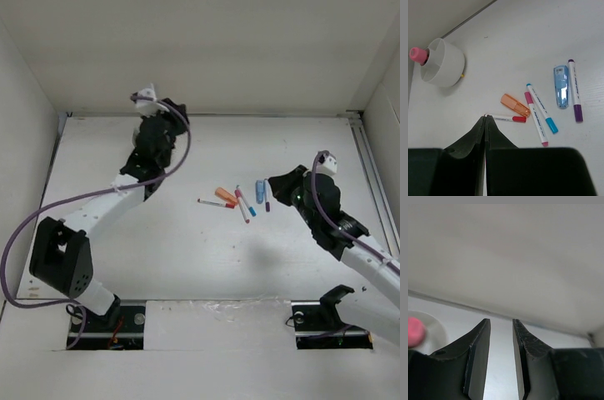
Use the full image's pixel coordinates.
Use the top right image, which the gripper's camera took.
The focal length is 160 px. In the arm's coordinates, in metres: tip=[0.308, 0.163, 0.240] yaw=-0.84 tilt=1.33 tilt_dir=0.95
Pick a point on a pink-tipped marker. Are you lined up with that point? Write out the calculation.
Pink-tipped marker: at (535, 117)
Going straight down, the gripper lands at: (566, 139)
Gap right in the picture ~ -0.053 m
Gap up in the picture ~ 0.050 m
Picture right, in the arm's axes = (cos(yaw), sin(yaw)) = (cos(-0.84), sin(-0.84)) = (0.667, -0.745)
Picture up, in the arm's axes = (-sin(yaw), cos(yaw)) = (0.745, 0.667)
Move = gap right * picture right + gap up * picture up = -0.053 * (0.667, -0.745) + 0.050 * (0.745, 0.667) = (0.002, 0.073) m
Goal = tip + move = (0.308, 0.163) + (0.002, 0.073) = (0.310, 0.236) m
Distance to move = sqrt(0.002**2 + 0.073**2) = 0.073 m
Lined up (within 0.02 m)? 0.073 >= 0.02, so no
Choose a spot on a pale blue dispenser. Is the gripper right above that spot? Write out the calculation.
Pale blue dispenser: at (561, 86)
Going straight down, the gripper lands at: (566, 139)
Gap right in the picture ~ 0.011 m (measured in the arm's xy plane; from this camera angle, the point appears left of the landing spot)
Gap up in the picture ~ 0.101 m
Picture right, in the arm's axes = (cos(yaw), sin(yaw)) = (cos(-0.84), sin(-0.84)) = (0.667, -0.745)
Picture up, in the arm's axes = (-sin(yaw), cos(yaw)) = (0.745, 0.667)
Move = gap right * picture right + gap up * picture up = 0.011 * (0.667, -0.745) + 0.101 * (0.745, 0.667) = (0.083, 0.059) m
Goal = tip + move = (0.308, 0.163) + (0.083, 0.059) = (0.391, 0.222) m
Distance to move = sqrt(0.083**2 + 0.059**2) = 0.102 m
Lined up (within 0.02 m)? 0.102 >= 0.02, so no
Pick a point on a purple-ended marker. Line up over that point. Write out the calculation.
Purple-ended marker: at (575, 90)
Going straight down, the gripper lands at: (566, 139)
Gap right in the picture ~ 0.033 m
Gap up in the picture ~ 0.087 m
Picture right, in the arm's axes = (cos(yaw), sin(yaw)) = (cos(-0.84), sin(-0.84)) = (0.667, -0.745)
Picture up, in the arm's axes = (-sin(yaw), cos(yaw)) = (0.745, 0.667)
Move = gap right * picture right + gap up * picture up = 0.033 * (0.667, -0.745) + 0.087 * (0.745, 0.667) = (0.087, 0.033) m
Goal = tip + move = (0.308, 0.163) + (0.087, 0.033) = (0.395, 0.196) m
Distance to move = sqrt(0.087**2 + 0.033**2) = 0.093 m
Lined up already (within 0.02 m)? 0.093 >= 0.02, so no
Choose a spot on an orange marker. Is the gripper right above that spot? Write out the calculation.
Orange marker: at (515, 105)
Going straight down, the gripper lands at: (566, 139)
Gap right in the picture ~ -0.097 m
Gap up in the picture ~ 0.087 m
Picture right, in the arm's axes = (cos(yaw), sin(yaw)) = (cos(-0.84), sin(-0.84)) = (0.667, -0.745)
Picture up, in the arm's axes = (-sin(yaw), cos(yaw)) = (0.745, 0.667)
Move = gap right * picture right + gap up * picture up = -0.097 * (0.667, -0.745) + 0.087 * (0.745, 0.667) = (0.000, 0.130) m
Goal = tip + move = (0.308, 0.163) + (0.000, 0.130) = (0.308, 0.293) m
Distance to move = sqrt(0.000**2 + 0.130**2) = 0.130 m
Lined up (within 0.02 m)? 0.130 >= 0.02, so no
